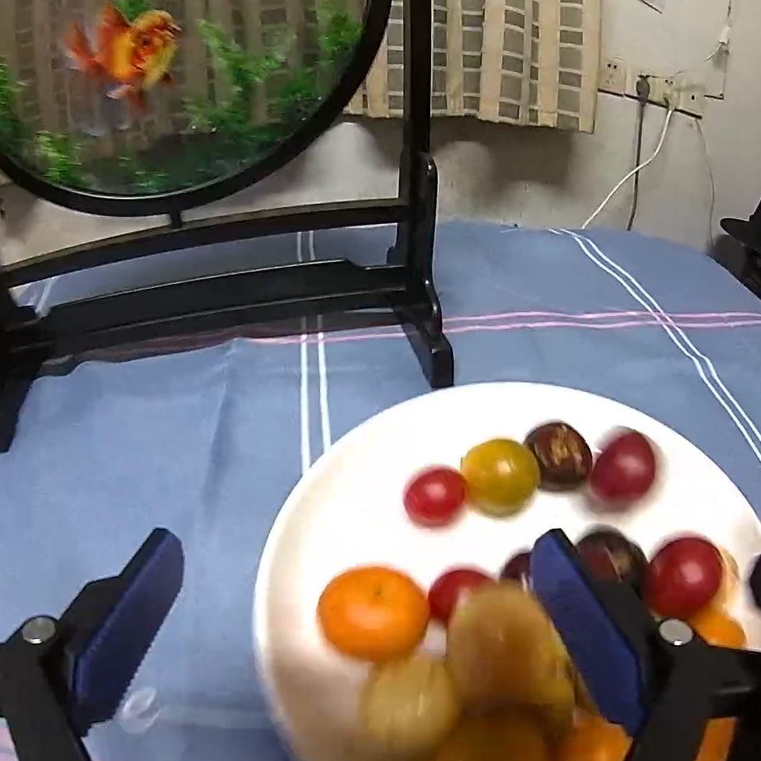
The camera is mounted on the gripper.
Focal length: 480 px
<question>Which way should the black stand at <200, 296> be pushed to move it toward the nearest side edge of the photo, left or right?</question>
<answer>Left</answer>
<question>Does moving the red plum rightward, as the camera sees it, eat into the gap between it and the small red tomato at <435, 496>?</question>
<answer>No</answer>
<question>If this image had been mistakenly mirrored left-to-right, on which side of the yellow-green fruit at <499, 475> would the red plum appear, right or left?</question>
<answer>Left</answer>
